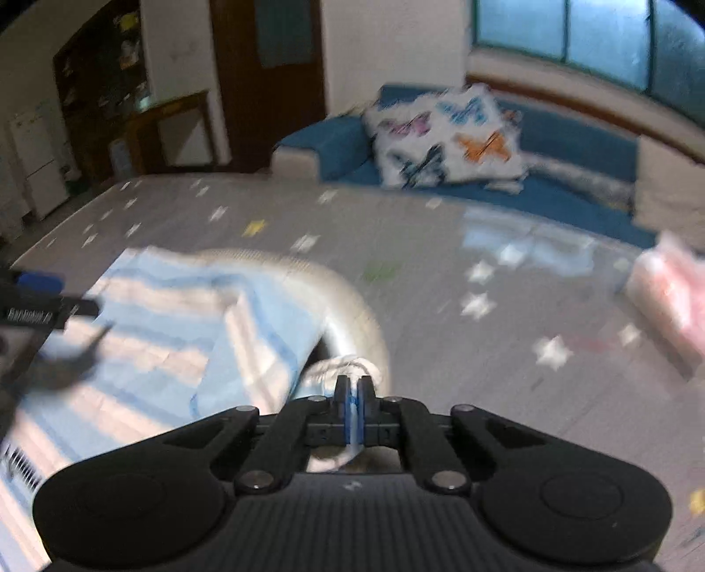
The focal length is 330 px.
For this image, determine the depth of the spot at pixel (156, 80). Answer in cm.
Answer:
187.4
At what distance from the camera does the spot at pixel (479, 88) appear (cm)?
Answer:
117.3
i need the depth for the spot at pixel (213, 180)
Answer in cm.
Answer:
49.9
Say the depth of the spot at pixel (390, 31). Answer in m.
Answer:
1.285
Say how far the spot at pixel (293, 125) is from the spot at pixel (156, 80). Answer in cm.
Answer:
136.2
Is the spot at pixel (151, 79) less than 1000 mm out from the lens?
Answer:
no
